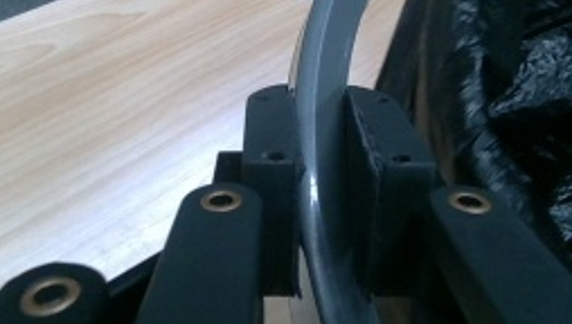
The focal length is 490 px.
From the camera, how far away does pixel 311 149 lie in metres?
0.098

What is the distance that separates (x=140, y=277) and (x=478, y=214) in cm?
5.0

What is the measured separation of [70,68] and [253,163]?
376 mm

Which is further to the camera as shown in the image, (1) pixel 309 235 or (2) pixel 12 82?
(2) pixel 12 82

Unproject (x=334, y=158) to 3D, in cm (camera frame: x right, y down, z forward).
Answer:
(1.0, -0.1, 9.9)

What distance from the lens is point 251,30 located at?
0.472 metres

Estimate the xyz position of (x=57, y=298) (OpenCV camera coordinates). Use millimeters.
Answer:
(-28, 17, 62)

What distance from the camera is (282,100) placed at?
0.102 metres

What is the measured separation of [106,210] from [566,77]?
0.315 metres

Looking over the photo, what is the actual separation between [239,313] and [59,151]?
1.194 ft

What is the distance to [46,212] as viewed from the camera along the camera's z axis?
14.09 inches

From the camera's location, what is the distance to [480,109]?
14.7 cm

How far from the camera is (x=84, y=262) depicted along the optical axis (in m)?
0.353

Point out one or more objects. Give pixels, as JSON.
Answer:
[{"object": "ring", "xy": [338, 93]}]

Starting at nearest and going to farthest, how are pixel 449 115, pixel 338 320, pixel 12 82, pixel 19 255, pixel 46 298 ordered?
pixel 46 298, pixel 338 320, pixel 449 115, pixel 19 255, pixel 12 82

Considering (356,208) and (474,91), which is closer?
(356,208)

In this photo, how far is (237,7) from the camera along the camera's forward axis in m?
0.478

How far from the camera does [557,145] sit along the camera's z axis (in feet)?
0.990
